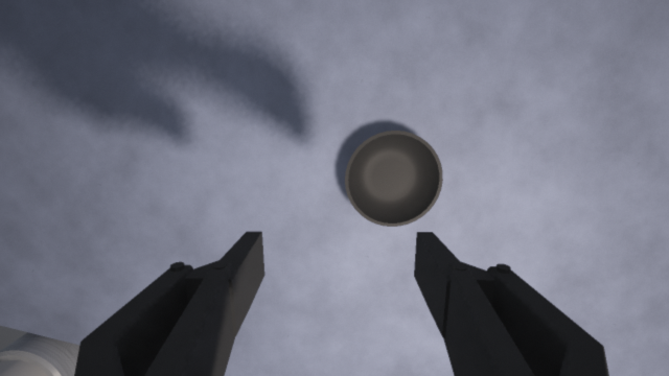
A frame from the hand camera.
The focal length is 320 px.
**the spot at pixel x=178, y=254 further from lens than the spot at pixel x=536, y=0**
Yes.

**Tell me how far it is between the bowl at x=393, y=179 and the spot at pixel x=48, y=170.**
The distance is about 0.323 metres.

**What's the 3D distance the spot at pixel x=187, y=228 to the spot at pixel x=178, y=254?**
0.030 metres

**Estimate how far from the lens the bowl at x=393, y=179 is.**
The bowl at x=393, y=179 sits about 0.292 metres away.

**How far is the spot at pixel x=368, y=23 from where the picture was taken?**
Somewhere near 0.269 metres.

